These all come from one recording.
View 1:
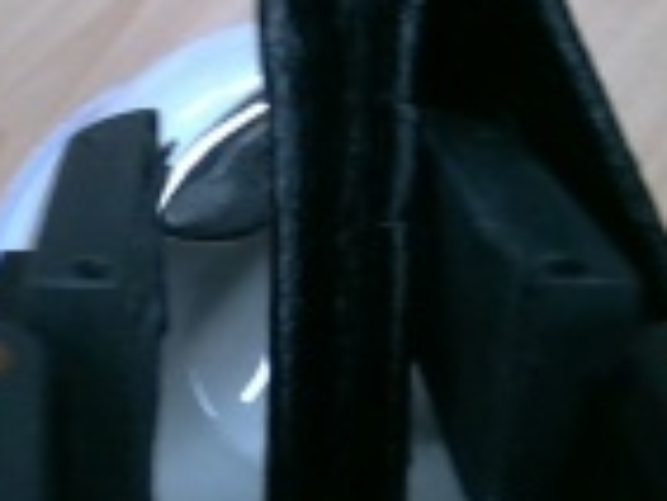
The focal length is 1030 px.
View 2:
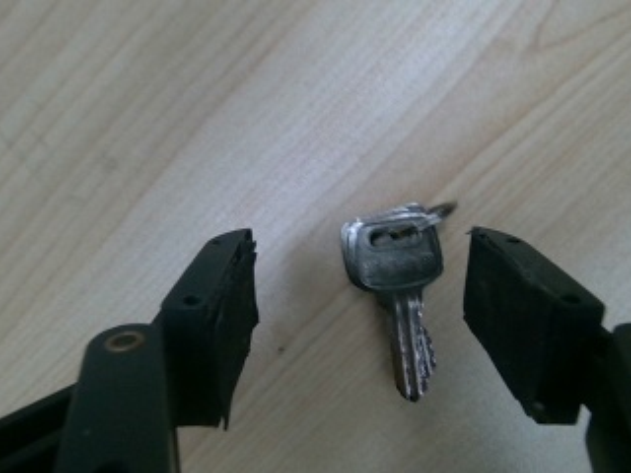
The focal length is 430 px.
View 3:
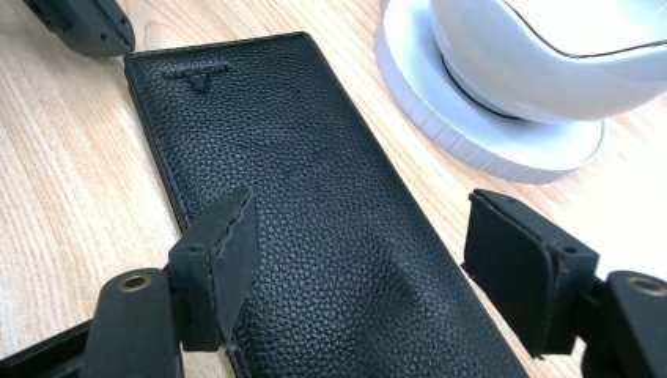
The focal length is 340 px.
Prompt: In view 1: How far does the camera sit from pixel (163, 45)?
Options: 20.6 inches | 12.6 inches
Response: 12.6 inches

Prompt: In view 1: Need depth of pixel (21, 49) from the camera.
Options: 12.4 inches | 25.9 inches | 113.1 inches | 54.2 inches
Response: 12.4 inches

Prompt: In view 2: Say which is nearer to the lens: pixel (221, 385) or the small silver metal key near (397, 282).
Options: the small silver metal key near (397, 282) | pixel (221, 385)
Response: pixel (221, 385)

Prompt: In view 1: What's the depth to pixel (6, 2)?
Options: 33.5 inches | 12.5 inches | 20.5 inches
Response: 12.5 inches

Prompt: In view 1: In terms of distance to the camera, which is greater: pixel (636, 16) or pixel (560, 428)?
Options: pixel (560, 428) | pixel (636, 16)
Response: pixel (636, 16)

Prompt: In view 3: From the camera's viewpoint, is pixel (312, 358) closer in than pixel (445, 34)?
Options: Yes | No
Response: Yes

